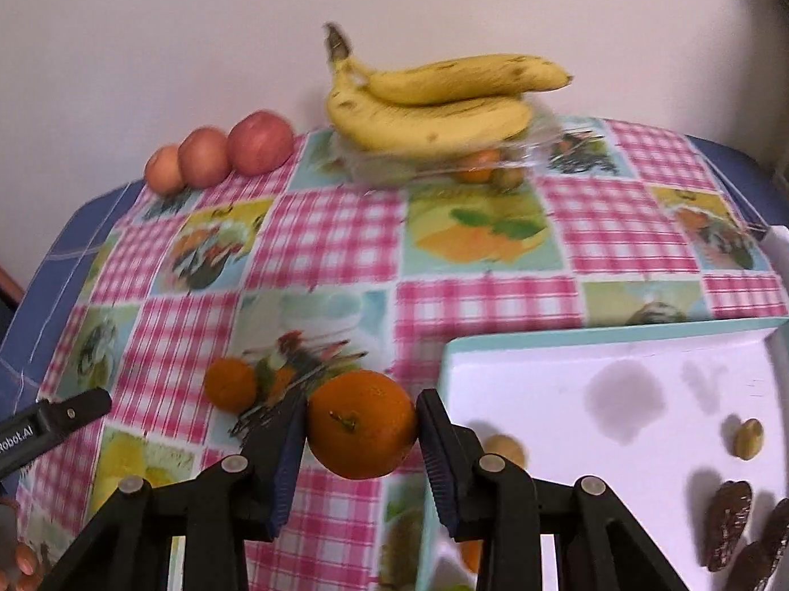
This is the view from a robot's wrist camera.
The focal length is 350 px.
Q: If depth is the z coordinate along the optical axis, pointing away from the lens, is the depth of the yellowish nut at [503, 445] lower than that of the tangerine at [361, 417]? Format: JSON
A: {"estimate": "no"}
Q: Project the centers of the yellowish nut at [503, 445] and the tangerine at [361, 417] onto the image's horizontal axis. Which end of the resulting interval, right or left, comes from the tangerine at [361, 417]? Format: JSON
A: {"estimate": "left"}
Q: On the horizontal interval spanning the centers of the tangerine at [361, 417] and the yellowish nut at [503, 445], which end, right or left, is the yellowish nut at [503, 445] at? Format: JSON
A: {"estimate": "right"}
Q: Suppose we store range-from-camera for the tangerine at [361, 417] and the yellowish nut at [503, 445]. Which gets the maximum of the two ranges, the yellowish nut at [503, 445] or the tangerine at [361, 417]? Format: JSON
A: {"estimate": "the yellowish nut"}
